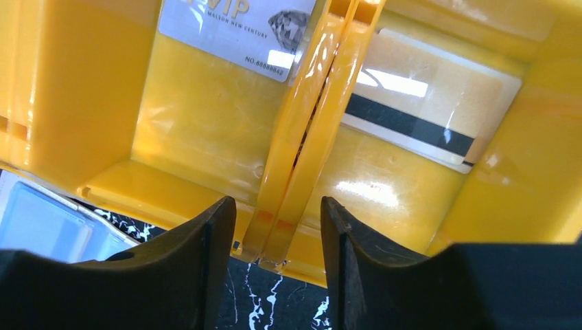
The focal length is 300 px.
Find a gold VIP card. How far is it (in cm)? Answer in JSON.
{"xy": [431, 101], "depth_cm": 18.1}
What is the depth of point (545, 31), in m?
0.152
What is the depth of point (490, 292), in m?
0.031
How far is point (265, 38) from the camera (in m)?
0.181
